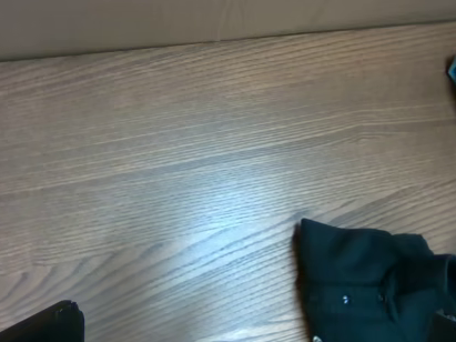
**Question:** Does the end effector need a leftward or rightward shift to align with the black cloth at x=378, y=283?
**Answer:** right

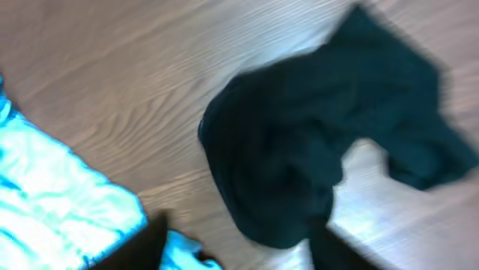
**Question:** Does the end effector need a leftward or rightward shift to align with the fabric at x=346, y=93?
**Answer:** right

